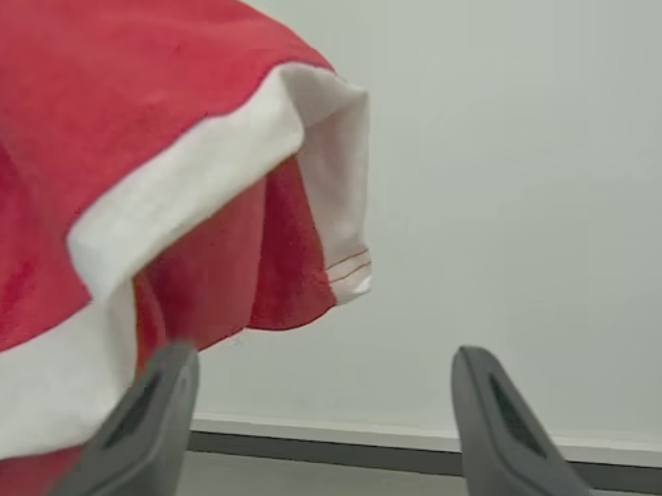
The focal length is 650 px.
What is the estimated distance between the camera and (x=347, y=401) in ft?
2.65

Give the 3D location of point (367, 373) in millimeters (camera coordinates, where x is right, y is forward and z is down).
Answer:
(44, 782, 155)

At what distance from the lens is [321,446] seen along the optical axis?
0.84m

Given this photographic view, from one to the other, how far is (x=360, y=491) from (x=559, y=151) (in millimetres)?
490

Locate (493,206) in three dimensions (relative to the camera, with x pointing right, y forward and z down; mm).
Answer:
(162, 656, -40)

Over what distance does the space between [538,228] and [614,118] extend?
12.2 centimetres

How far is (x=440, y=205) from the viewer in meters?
0.68

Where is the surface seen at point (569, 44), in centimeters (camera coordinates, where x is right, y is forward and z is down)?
(20.8, 58.4, -17.7)

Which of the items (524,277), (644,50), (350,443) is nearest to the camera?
(644,50)

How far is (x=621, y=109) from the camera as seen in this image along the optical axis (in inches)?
23.09

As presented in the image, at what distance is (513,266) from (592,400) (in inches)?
7.09

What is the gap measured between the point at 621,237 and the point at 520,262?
98 mm

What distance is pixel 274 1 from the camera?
65.9 cm

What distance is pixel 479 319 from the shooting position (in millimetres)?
705

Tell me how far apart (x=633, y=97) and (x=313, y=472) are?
608 millimetres

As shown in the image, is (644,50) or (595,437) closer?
(644,50)

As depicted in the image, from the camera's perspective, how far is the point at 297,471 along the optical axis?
34.61 inches

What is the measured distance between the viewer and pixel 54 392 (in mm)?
138

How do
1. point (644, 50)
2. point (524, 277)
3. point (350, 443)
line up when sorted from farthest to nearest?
point (350, 443) > point (524, 277) > point (644, 50)

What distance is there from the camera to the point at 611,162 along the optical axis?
60.4 cm

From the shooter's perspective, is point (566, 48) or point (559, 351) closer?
point (566, 48)

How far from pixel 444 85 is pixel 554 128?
0.362 feet
